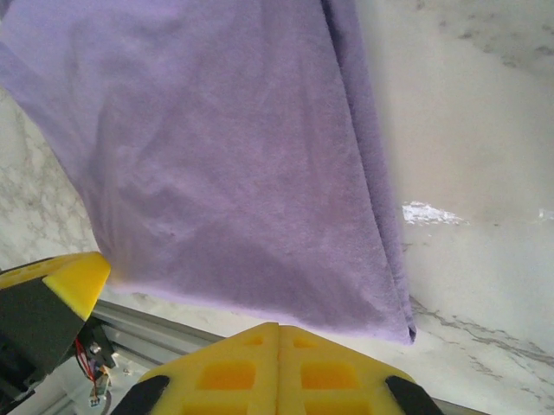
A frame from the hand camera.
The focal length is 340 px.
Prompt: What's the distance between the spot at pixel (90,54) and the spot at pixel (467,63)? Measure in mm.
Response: 173 mm

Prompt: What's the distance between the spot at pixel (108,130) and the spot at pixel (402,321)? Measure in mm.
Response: 177 mm

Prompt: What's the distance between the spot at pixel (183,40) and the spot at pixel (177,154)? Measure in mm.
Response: 52 mm

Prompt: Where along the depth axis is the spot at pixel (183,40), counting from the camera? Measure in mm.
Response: 139 mm

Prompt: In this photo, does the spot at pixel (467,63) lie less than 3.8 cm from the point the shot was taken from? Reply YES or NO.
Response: NO

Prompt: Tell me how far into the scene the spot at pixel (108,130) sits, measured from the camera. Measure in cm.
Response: 19.0 cm

